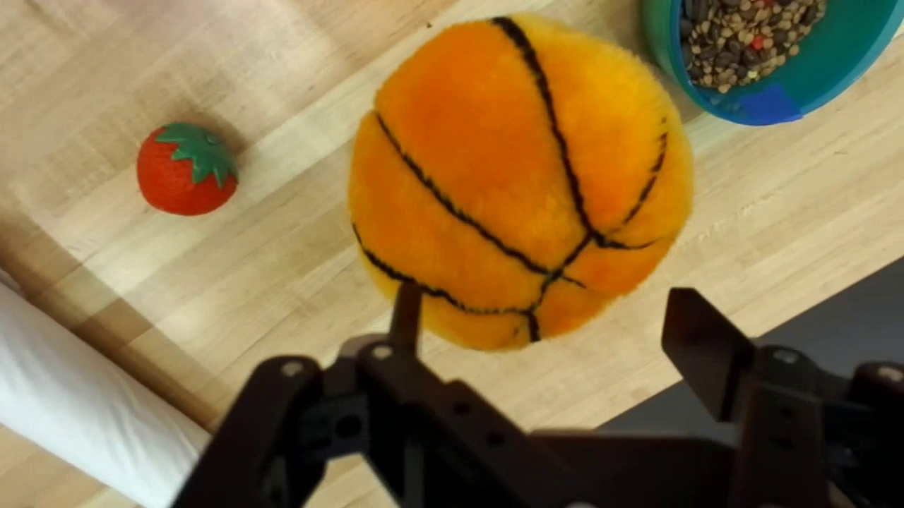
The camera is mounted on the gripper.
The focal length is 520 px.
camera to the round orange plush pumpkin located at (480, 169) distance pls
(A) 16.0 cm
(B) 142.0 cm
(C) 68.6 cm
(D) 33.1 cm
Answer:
A
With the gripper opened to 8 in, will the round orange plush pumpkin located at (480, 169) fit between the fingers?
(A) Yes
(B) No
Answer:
A
